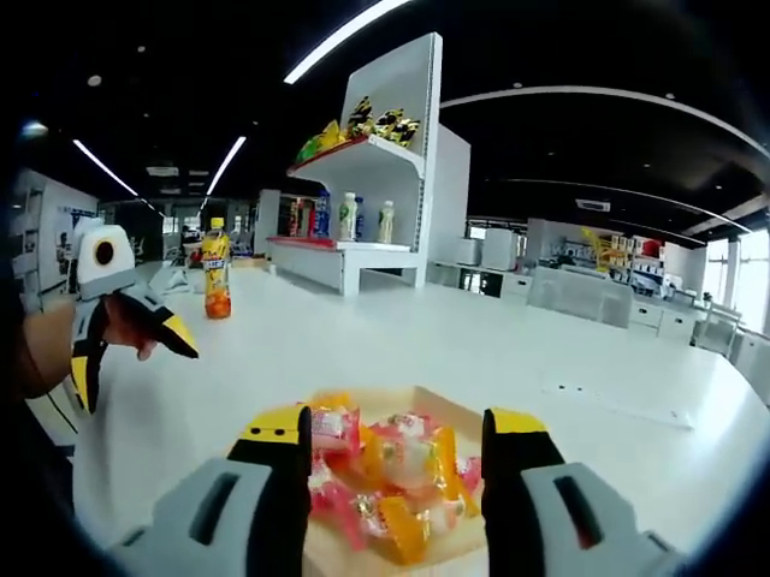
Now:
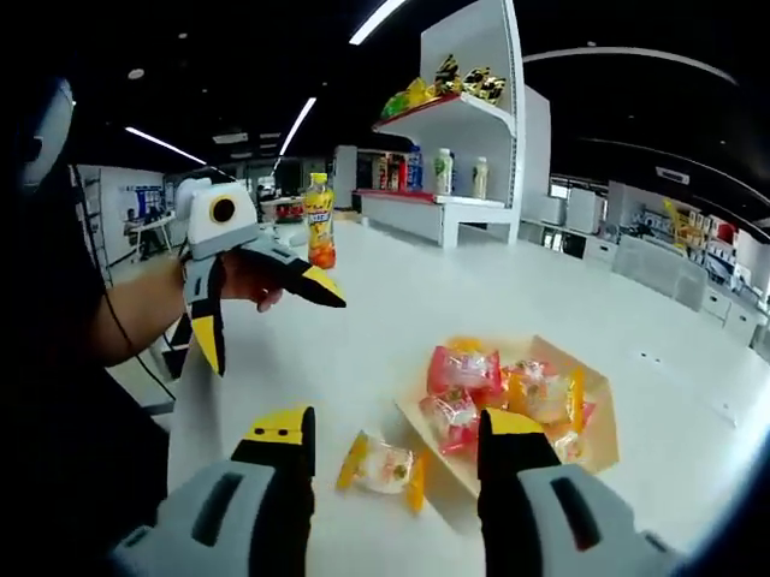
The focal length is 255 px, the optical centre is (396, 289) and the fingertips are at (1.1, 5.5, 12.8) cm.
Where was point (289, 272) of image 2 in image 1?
[154, 319]
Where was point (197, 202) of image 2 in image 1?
[85, 242]
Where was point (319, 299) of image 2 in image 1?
[177, 349]
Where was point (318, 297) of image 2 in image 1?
[176, 347]
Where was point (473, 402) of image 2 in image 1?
[326, 464]
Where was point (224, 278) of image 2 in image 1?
[107, 321]
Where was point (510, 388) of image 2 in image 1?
[367, 452]
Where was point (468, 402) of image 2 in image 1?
[320, 464]
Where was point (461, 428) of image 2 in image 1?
[313, 493]
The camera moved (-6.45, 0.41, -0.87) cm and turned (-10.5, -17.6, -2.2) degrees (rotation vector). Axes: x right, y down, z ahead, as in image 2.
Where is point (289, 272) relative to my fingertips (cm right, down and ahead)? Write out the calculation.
Same point in image 1: (154, 319)
Lens distortion: too large to triangulate
Depth by eye ≈ 21.8 cm
Right of the camera ≈ -9.8 cm
Down from the camera ≈ -1.6 cm
Offset = (right, down, depth) - fingertips = (-9.8, -1.6, 21.8) - (1.1, 5.5, 12.8) = (-10.9, -7.1, 9.0) cm
Between the fingers? no
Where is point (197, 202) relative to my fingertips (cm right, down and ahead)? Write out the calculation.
Same point in image 1: (85, 242)
Lens distortion: too large to triangulate
Depth by eye ≈ 17.0 cm
Right of the camera ≈ -18.2 cm
Down from the camera ≈ -8.0 cm
Offset = (right, down, depth) - fingertips = (-18.2, -8.0, 17.0) - (1.1, 5.5, 12.8) = (-19.3, -13.5, 4.2) cm
Between the fingers? no
